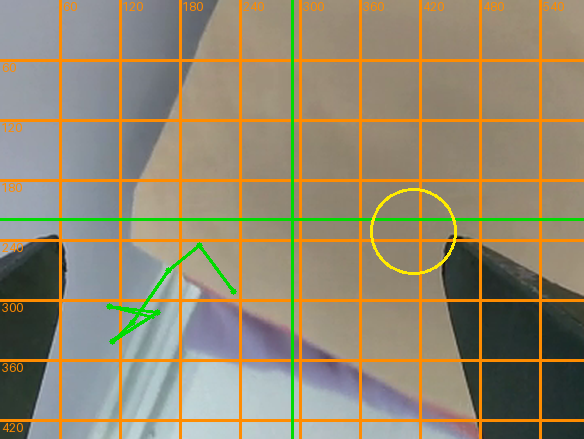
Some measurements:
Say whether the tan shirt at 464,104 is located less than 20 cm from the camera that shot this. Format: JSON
{"estimate": false}
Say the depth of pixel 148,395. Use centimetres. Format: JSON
{"estimate_cm": 39.1}
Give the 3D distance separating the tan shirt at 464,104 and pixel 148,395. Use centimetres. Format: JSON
{"estimate_cm": 25.2}
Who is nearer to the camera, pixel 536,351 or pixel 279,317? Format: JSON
{"estimate": "pixel 536,351"}
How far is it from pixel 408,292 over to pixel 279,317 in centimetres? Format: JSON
{"estimate_cm": 6.2}
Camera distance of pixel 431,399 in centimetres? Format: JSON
{"estimate_cm": 27.7}
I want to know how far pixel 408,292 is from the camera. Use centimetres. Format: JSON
{"estimate_cm": 29.0}
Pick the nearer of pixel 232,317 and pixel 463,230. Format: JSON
{"estimate": "pixel 463,230"}
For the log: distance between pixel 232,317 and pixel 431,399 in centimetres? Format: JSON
{"estimate_cm": 11.3}
